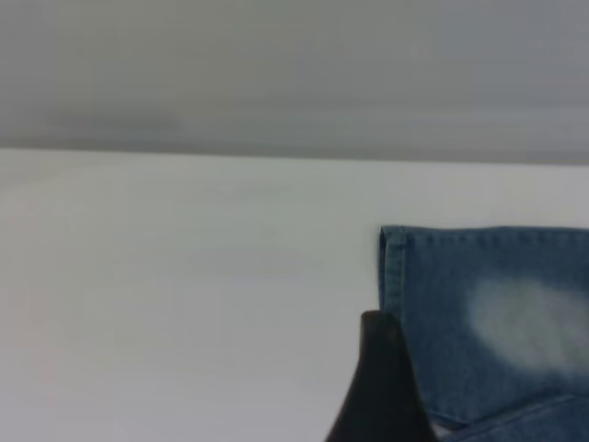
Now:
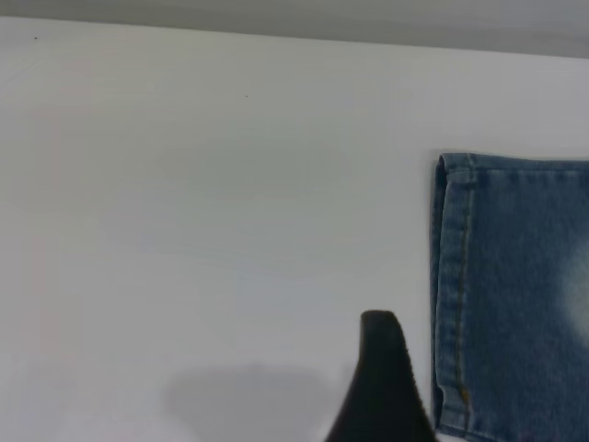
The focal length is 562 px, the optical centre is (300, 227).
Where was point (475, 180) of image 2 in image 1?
[405, 242]
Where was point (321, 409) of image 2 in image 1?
[307, 398]
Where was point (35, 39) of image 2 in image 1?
[105, 166]
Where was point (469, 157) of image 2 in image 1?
[400, 227]
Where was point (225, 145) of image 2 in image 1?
[234, 228]
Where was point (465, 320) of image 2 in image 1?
[403, 334]
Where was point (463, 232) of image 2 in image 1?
[399, 276]
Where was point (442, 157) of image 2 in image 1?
[382, 228]
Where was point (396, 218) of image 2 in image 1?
[353, 271]
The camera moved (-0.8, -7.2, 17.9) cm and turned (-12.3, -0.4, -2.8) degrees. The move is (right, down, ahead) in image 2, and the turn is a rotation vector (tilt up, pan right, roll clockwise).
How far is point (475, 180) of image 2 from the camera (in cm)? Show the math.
Same point in image 1: (405, 242)
Lens distortion: small
Without the rotation = (405, 242) rotated by (12.3, 0.4, 2.8) degrees = (413, 125)
Shift in x = 413 - 475 = -62 px
Pixels from centre = 413 - 300 = 113 px
Depth = (focal length × move right - pixels from centre × move ahead) / shift = (562 × (-0.8) - 113 × 17.9) / (-62) = (-449.6 - 2022.7) / (-62) = -2472.3 / (-62) = 39.9 cm
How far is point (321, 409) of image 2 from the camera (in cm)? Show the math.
Same point in image 1: (307, 398)
Lens distortion: small
Without the rotation = (307, 398) rotated by (12.3, 0.4, 2.8) degrees = (305, 273)
Shift in y = 273 - 409 = -136 px
Pixels from centre = 273 - 227 = 46 px
Depth = (focal length × move down - pixels from centre × move ahead) / shift = (562 × (-7.2) - 46 × 17.9) / (-136) = (-4046.4 - 823.4) / (-136) = -4869.8 / (-136) = 35.8 cm
